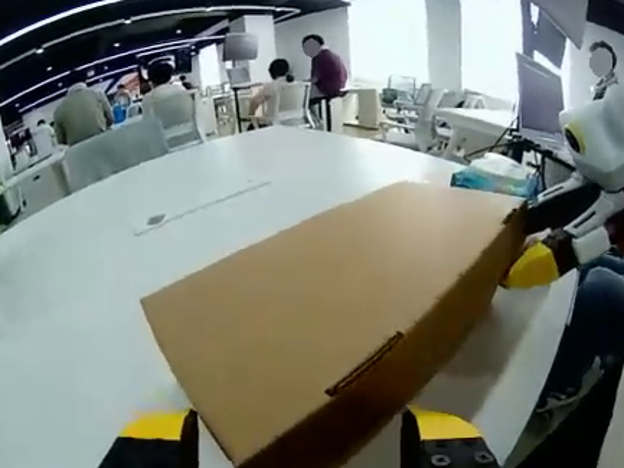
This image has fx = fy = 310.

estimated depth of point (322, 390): 109 mm
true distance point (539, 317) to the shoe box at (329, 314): 291 mm
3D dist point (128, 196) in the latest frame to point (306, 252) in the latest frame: 666 mm
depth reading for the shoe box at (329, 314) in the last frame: 147 mm
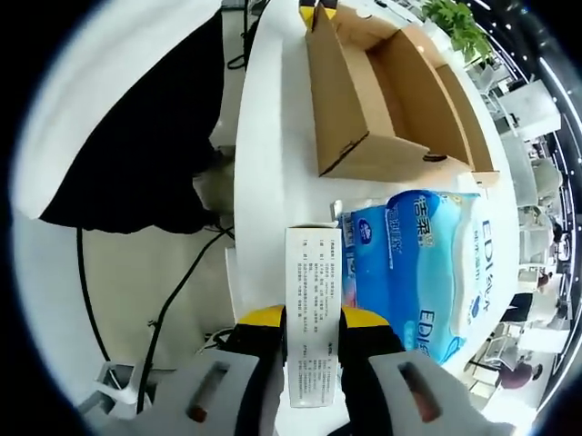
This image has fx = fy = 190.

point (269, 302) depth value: 166 mm
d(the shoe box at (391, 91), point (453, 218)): 265 mm
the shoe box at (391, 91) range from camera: 239 mm
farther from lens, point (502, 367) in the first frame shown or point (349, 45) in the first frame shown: Point (349, 45) in the first frame shown
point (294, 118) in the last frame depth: 194 mm
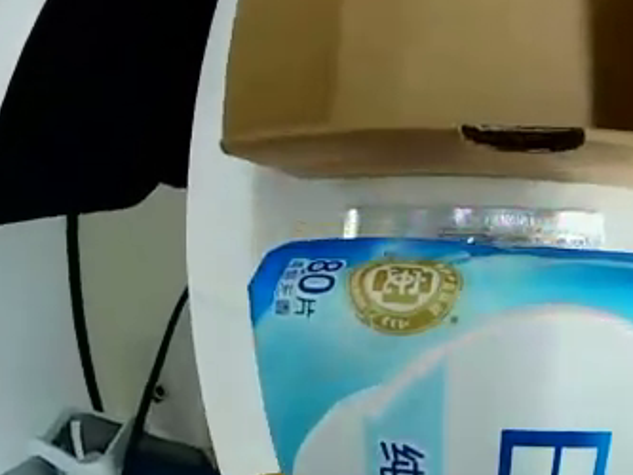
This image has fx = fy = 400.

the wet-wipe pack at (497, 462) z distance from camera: 50 mm
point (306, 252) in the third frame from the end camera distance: 203 mm
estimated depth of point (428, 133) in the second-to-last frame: 197 mm
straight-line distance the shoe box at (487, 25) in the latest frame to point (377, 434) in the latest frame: 173 mm
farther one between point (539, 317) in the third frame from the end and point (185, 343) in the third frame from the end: Point (539, 317) in the third frame from the end
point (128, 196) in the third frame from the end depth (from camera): 673 mm
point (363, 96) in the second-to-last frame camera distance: 222 mm
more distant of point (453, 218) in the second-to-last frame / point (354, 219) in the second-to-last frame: Point (354, 219) in the second-to-last frame
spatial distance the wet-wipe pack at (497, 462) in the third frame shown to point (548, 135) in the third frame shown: 70 mm
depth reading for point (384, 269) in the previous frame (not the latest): 139 mm
